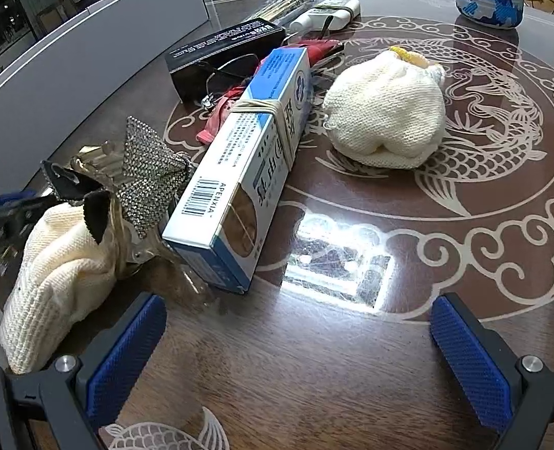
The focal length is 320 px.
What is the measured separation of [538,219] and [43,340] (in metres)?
0.25

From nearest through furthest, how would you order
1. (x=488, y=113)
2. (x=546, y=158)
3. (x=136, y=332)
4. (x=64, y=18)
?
(x=136, y=332) → (x=546, y=158) → (x=488, y=113) → (x=64, y=18)

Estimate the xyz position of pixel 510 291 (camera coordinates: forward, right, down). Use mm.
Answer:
(104, 97, 30)

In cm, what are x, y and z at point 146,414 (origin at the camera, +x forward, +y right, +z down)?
(11.0, -5.7, 8.2)

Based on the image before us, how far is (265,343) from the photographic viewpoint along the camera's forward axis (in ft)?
0.39

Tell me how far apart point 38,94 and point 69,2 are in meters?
4.96

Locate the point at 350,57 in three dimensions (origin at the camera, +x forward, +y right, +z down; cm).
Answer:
(23.6, 6.1, -14.2)

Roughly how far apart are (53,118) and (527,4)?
78.23 inches

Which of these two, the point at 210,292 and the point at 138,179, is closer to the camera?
the point at 138,179

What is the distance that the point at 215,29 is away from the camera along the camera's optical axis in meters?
0.36

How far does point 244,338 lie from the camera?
0.403 ft

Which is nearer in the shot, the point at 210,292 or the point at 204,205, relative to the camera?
the point at 204,205

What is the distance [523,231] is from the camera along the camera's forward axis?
0.12m

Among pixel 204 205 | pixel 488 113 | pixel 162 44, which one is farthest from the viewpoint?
pixel 162 44

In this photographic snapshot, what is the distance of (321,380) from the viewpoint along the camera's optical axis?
0.349 ft

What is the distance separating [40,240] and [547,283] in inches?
9.71

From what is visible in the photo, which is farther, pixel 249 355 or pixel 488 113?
pixel 488 113

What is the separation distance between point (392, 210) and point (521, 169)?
0.278 ft

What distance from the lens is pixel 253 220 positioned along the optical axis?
0.13m

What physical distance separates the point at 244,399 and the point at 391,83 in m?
0.15

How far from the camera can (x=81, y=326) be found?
0.14m

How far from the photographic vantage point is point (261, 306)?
0.13 m

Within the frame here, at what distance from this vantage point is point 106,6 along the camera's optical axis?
0.836 feet
